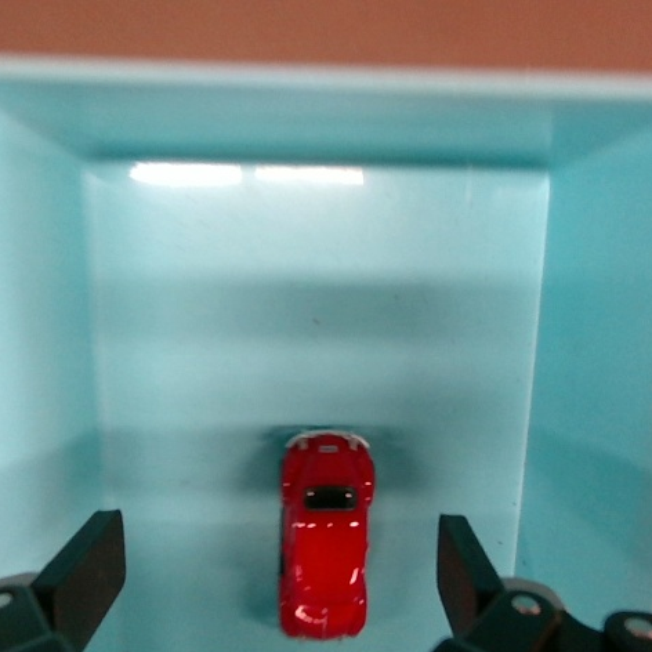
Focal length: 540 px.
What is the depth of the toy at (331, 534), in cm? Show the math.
True size ≈ 3.7 cm
Edge pixels: (283, 534), (368, 535)
Apparent size = √((368 − 283)² + (535 − 534)²) = 85 px
Depth = focal length × true size ÷ apparent size = 540 × 3.7 ÷ 85 = 23.5 cm
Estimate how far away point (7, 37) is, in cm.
23.0
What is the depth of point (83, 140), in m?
0.223
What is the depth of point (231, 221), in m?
0.250
